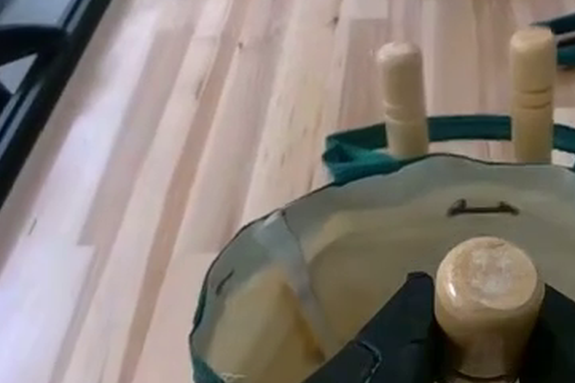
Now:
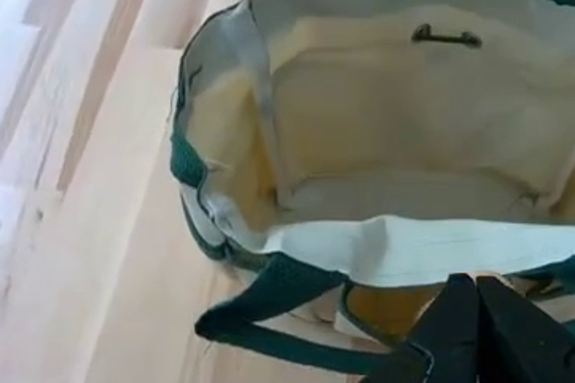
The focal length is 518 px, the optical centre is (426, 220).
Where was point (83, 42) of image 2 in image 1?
[133, 256]
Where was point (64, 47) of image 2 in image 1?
[115, 264]
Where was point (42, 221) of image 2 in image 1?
out of view
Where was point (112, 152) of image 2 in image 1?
[161, 373]
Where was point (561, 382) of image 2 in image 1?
on the gripper
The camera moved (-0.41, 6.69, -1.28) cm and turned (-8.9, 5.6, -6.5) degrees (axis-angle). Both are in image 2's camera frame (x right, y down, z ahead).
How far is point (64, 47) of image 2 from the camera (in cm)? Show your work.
In image 1: (115, 264)
Lens distortion: too large to triangulate
Estimated depth ~ 34.1 cm
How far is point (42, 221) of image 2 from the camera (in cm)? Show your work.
In image 1: out of view, so can't triangulate
Estimated depth ~ 29.5 cm
